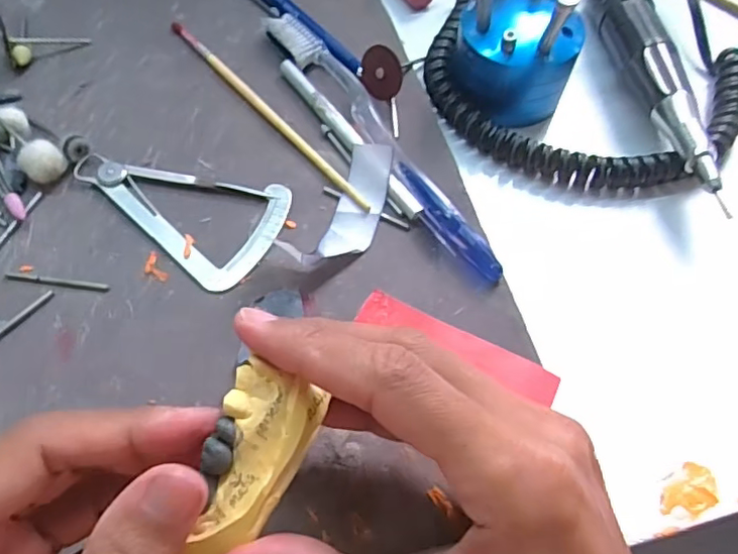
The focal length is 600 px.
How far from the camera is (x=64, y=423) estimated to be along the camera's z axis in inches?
5.79

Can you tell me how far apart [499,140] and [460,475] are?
0.195 m

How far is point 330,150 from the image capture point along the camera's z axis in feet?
0.972

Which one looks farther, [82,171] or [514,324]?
[82,171]

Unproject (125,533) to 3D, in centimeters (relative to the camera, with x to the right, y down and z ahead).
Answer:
(-5.7, 6.0, 13.5)

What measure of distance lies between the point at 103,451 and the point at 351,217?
0.518 feet

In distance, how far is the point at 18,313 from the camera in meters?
0.243

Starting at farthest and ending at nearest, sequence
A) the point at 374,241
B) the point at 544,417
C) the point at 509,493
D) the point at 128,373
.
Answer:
the point at 374,241
the point at 128,373
the point at 544,417
the point at 509,493

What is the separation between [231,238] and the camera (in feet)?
0.874

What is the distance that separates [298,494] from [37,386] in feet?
0.363

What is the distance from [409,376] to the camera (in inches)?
5.71

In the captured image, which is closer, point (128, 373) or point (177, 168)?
point (128, 373)

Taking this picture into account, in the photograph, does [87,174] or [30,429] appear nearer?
[30,429]

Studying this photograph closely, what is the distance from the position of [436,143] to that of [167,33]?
16.2 centimetres

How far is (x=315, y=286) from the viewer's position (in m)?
0.257

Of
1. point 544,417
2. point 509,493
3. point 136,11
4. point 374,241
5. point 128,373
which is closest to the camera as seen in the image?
point 509,493

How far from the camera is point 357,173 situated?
0.934ft

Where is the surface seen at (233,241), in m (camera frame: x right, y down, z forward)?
(-0.059, -0.015, 0.266)

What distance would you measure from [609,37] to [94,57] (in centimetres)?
27.1

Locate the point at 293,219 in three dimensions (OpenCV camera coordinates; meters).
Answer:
(-0.034, -0.025, 0.276)

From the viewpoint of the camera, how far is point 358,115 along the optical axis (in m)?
0.304

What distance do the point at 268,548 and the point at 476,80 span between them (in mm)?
241

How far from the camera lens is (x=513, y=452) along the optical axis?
14.0 centimetres
